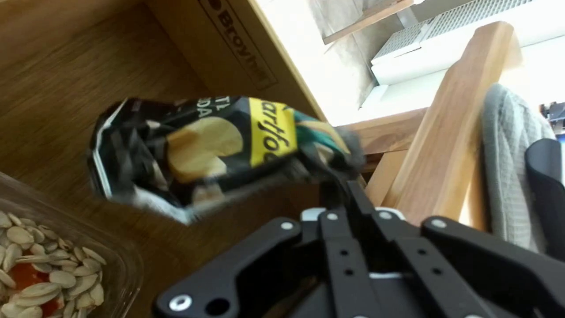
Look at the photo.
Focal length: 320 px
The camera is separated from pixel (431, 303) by 80 mm.
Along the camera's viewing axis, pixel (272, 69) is 287 mm out.
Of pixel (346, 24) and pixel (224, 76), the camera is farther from pixel (346, 24).
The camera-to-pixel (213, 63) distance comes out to 325 mm.
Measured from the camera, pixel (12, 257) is 201 mm away.
